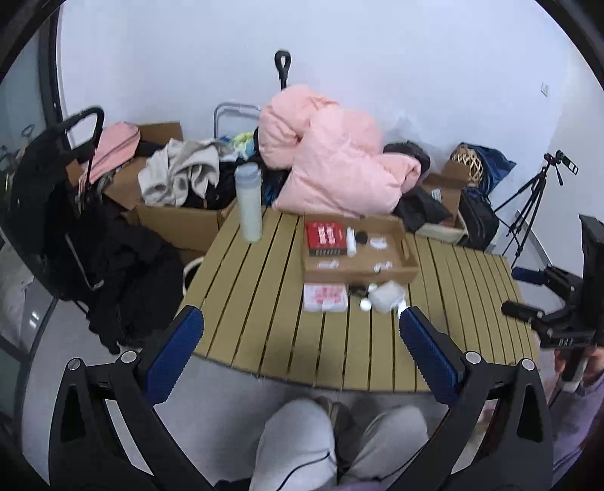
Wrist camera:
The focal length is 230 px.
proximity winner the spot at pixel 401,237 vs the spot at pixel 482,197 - The spot at pixel 401,237
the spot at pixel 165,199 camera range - 75.4 cm
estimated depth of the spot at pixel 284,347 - 46.6 cm
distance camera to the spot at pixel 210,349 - 44.1 cm
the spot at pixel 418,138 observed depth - 98.0 cm
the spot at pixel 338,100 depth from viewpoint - 93.9 cm
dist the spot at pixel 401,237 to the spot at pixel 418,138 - 65.4 cm
